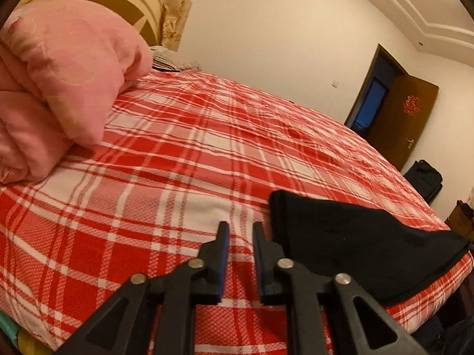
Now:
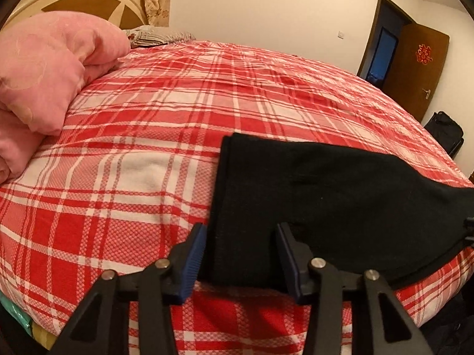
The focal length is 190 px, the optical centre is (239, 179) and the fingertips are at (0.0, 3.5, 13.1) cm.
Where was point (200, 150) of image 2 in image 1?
[249, 199]
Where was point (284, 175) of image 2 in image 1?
[320, 227]
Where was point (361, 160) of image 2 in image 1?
[359, 213]
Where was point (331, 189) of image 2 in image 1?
[341, 235]
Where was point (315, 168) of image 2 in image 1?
[335, 223]
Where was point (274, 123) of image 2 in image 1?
[295, 179]
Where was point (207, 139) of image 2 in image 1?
[253, 190]
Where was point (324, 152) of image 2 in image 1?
[339, 209]
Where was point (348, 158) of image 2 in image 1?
[352, 212]
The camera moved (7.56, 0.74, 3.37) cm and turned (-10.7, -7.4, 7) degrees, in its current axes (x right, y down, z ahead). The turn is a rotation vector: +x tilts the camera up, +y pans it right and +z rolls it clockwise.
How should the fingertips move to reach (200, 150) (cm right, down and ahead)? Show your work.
Match in image 1: (249, 199)
Lens distortion: small
Corrected for the turn = (249, 199) rotated by (10.7, 7.4, -7) degrees = (274, 161)
Shift in x = 274 - 200 = 74 px
Pixels from centre = 274 - 239 = 35 px
Depth = (focal length * move right - pixels from centre * move ahead) / shift = (190 * 7.56 - 35 * 3.37) / 74 = (1436.4 - 117.95) / 74 = 1318.45 / 74 = 17.8 cm
Right of the camera = (x - centre x) * depth / focal length = (200 - 239) * 17.8 / 190 = -3.7 cm
Down from the camera = (y - centre y) * depth / focal length = (150 - 179) * 17.8 / 190 = -2.7 cm
From the fingertips = (right, down, depth) - fingertips = (-3.7, -2.7, 17.8) - (0.0, 3.5, 13.1) = (-3.7, -6.2, 4.7) cm
Is that point where the fingertips would close? no
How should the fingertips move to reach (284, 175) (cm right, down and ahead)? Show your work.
Match in image 1: (320, 227)
Lens distortion: too large to triangulate
Depth by eye ~ 14.5 cm
Right of the camera = (x - centre x) * depth / focal length = (284 - 239) * 14.5 / 190 = 3.4 cm
Down from the camera = (y - centre y) * depth / focal length = (175 - 179) * 14.5 / 190 = -0.3 cm
From the fingertips = (right, down, depth) - fingertips = (3.4, -0.3, 14.5) - (0.0, 3.5, 13.1) = (3.4, -3.8, 1.4) cm
Is that point where the fingertips would close? no
